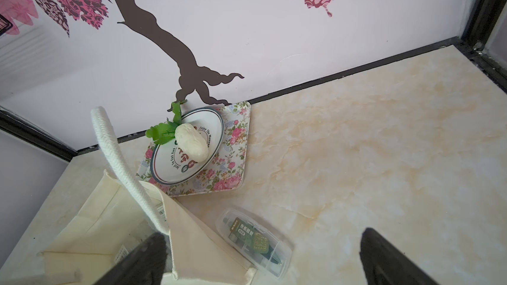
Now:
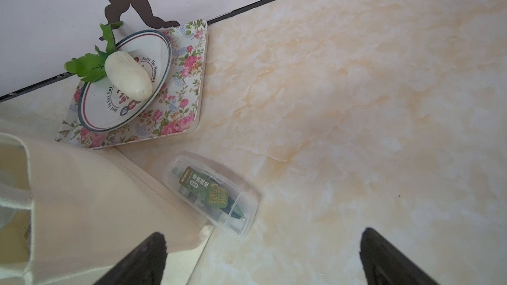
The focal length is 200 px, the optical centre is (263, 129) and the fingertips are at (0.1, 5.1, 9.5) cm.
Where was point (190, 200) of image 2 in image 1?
[238, 245]
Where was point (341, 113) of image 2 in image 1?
[355, 182]
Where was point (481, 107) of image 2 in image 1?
[463, 185]
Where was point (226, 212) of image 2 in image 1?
[267, 258]
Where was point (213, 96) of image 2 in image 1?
[254, 161]
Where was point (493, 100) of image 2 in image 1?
[472, 179]
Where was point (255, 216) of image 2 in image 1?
[290, 263]
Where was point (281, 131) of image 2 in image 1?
[308, 193]
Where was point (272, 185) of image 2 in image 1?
[303, 238]
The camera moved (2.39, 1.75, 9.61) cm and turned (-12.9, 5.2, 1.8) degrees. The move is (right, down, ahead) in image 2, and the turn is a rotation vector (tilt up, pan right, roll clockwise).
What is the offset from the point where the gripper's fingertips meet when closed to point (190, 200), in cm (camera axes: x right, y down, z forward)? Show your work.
Same point in image 1: (238, 245)
Lens distortion: small
Without the rotation = (238, 245) rotated by (12.9, -5.2, -1.8) degrees = (225, 193)
Parallax in x = 225 - 190 = 35 px
Pixels from centre = 225 - 263 = -38 px
Depth = (focal length * move right - pixels from centre * move ahead) / parallax = (200 * 2.39 - (-38) * 9.61) / 35 = (478 - (-365.18)) / 35 = 843.18 / 35 = 24.1 cm
Right of the camera ≈ -8.8 cm
Down from the camera ≈ 8.0 cm
Offset = (right, down, depth) - fingertips = (-8.8, 8.0, 24.1) - (0.1, 5.1, 9.5) = (-8.9, 2.9, 14.6) cm
Would the fingertips close on that exact spot? no
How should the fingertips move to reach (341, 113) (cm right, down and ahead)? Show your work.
Same point in image 1: (355, 182)
Lens distortion: small, but non-square pixels can throw off triangulation
Depth ≈ 24.0 cm
Right of the camera = (x - centre x) * depth / focal length = (341 - 263) * 24.0 / 200 = 9.4 cm
Down from the camera = (y - centre y) * depth / focal length = (113 - 129) * 24.0 / 200 = -1.9 cm
Offset = (right, down, depth) - fingertips = (9.4, -1.9, 24.0) - (0.1, 5.1, 9.5) = (9.3, -7.0, 14.5) cm
Would the fingertips close on that exact spot? no
